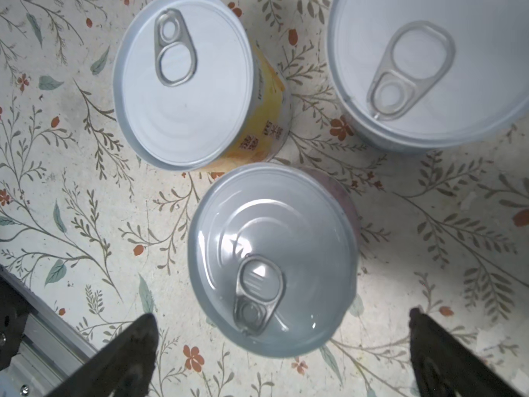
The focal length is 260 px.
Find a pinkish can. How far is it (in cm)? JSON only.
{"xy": [273, 260], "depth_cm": 10.7}
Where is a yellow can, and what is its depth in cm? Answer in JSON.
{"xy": [185, 79], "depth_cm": 11.6}
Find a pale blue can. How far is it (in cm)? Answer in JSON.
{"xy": [449, 48], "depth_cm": 8.7}
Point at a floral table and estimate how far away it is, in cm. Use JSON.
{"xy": [30, 155], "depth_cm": 23.6}
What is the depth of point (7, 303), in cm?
23.9
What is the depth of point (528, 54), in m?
0.080
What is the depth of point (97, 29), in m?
0.210
